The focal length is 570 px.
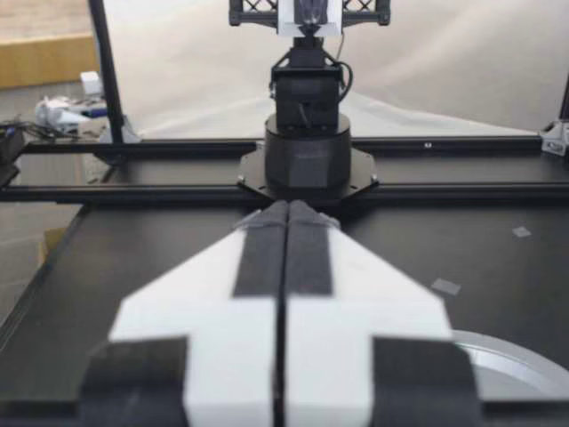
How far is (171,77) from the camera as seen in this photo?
0.99 m

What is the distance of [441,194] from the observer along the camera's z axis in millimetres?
782

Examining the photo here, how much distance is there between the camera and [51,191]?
813 mm

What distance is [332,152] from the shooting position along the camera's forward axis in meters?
0.73

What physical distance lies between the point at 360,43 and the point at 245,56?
0.707ft

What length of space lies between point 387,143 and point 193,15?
1.278ft

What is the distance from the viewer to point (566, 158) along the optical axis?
0.89 m

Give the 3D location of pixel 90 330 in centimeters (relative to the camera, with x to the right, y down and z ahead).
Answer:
(-19.0, 10.8, 56.3)

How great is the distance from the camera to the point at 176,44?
37.98 inches

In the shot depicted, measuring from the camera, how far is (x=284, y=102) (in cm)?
69.9

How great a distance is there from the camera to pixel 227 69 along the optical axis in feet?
3.34

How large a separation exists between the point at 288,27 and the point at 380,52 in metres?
0.49

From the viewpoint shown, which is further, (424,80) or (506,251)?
(424,80)

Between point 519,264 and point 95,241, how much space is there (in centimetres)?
51.0

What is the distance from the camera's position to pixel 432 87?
3.536ft

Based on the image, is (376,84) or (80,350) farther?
(376,84)

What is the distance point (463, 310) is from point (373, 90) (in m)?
0.62

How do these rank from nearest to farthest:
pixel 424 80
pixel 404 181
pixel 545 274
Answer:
pixel 545 274, pixel 404 181, pixel 424 80

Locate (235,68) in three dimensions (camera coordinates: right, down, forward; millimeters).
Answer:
(-83, -277, 1020)

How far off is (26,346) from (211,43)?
626 mm

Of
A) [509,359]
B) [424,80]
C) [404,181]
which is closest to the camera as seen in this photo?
[509,359]

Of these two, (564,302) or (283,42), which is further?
(283,42)

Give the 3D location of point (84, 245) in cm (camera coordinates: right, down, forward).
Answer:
(-24.6, 2.9, 70.8)
